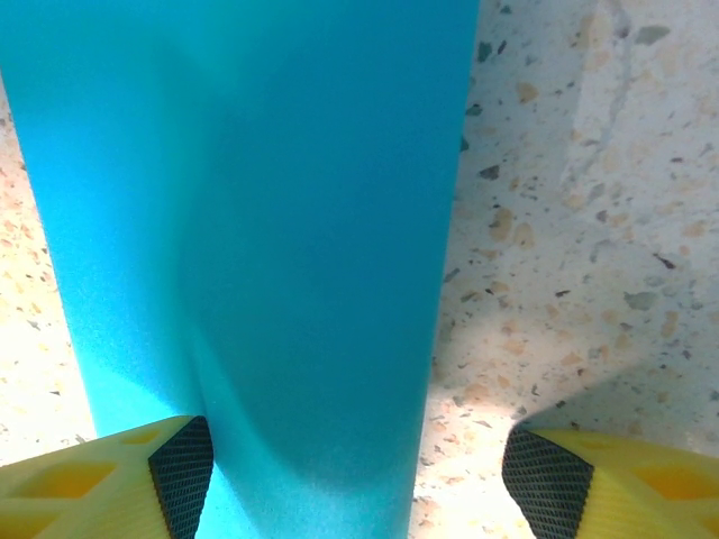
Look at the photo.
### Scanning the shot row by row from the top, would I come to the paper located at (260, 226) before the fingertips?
Yes.

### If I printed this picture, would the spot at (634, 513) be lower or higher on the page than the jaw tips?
Lower.

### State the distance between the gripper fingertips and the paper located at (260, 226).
1.9 in.

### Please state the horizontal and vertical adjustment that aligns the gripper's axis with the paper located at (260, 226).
0.8 in to the left / 1.8 in up.

